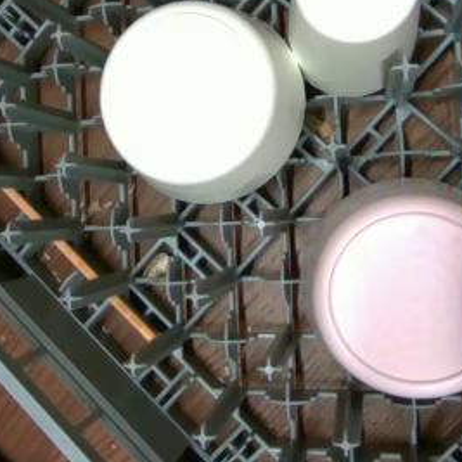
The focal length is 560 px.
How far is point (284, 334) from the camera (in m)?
0.365
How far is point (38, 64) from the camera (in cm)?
41.1
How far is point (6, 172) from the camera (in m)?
0.377
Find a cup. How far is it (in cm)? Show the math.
Location: (201, 83)
Endpoints: (109, 55), (293, 147)
Size in the image = √((293 - 109)² + (147 - 55)²) = 206 px
True size ≈ 11.4 cm
Depth = focal length · true size / size in the image = 560 · 11.4 / 206 = 31.0 cm
